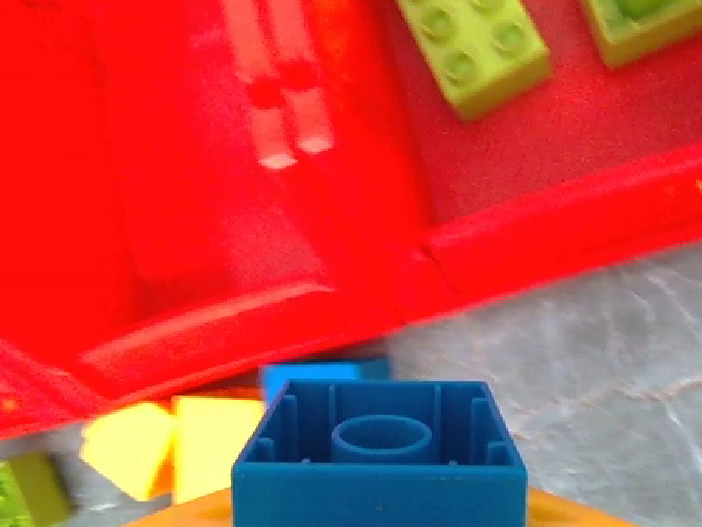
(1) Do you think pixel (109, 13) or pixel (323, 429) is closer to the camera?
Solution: Pixel (323, 429)
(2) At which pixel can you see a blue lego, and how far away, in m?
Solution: (379, 515), 0.058 meters
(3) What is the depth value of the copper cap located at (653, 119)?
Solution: I can't spot any copper cap.
